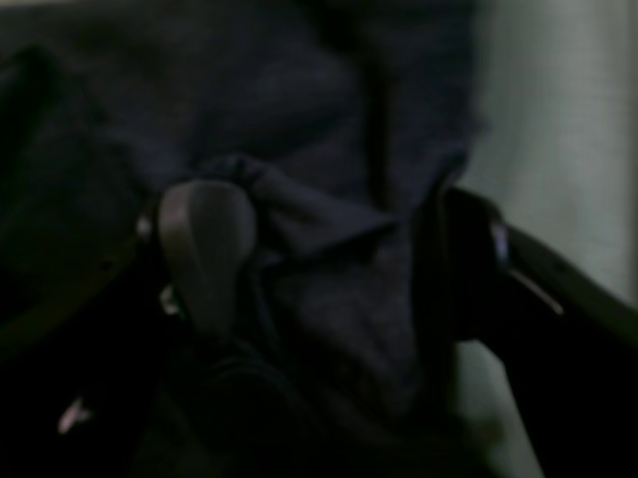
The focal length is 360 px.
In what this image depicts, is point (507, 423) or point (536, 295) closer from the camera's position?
point (536, 295)

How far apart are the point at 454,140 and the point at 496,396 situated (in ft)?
0.23

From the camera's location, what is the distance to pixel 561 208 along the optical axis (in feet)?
0.34

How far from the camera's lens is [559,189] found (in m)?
0.10

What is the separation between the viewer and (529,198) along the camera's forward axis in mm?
105

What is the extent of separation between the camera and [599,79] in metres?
0.10

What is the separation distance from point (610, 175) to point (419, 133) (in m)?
0.06

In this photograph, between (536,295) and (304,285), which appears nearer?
(536,295)

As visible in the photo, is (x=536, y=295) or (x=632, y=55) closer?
(x=536, y=295)

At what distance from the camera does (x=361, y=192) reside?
0.335 ft

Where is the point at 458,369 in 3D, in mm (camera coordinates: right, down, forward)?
(37, 34, 94)

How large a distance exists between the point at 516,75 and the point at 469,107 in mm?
19

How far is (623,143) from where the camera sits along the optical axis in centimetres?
10.2

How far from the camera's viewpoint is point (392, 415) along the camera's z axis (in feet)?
0.31

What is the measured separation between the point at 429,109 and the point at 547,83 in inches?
1.61

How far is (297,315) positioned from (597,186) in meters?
0.10

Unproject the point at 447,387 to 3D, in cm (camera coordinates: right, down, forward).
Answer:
(3.4, 3.9, 9.5)

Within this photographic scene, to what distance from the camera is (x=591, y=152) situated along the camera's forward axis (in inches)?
4.08

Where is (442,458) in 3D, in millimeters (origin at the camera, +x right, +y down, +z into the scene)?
(32, 57, 92)

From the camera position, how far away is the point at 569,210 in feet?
0.34
